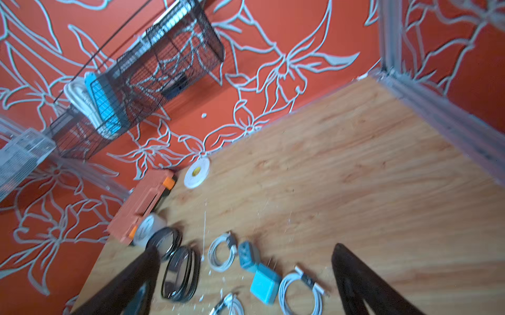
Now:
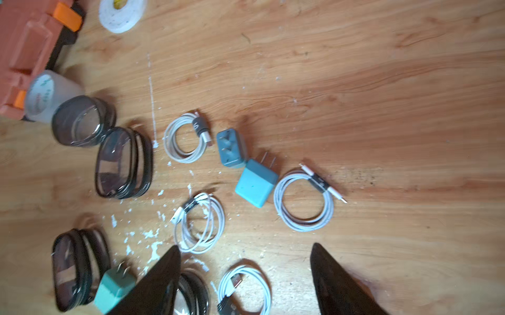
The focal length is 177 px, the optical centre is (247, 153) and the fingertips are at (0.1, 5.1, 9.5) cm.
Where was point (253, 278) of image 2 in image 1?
out of view
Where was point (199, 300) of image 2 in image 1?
out of view
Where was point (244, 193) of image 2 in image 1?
[255, 292]
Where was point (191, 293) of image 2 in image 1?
out of view
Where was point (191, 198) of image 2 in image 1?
[221, 300]
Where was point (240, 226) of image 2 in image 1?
out of view
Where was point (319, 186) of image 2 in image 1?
[308, 284]
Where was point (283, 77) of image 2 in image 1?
[280, 205]
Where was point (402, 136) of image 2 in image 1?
[361, 240]
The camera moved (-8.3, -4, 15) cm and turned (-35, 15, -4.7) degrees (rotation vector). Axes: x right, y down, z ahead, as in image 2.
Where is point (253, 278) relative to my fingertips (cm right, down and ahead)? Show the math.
Match in image 1: out of view, so can't triangulate
Depth ≈ 22.3 cm
Right of the camera ≈ 0.9 cm
Down from the camera ≈ 14.7 cm
Offset = (right, down, depth) - fingertips = (0.9, 14.7, 22.3) - (0.1, 5.1, 9.5) = (0.8, 9.6, 12.8) cm
Between the fingers? no
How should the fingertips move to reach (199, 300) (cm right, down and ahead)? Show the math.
Match in image 1: out of view, so can't triangulate
Depth ≈ 22.7 cm
Right of the camera ≈ -6.1 cm
Down from the camera ≈ 17.6 cm
Offset = (right, down, depth) - fingertips = (-6.1, 17.6, 22.7) - (0.1, 5.1, 9.5) = (-6.2, 12.5, 13.2) cm
Between the fingers? no
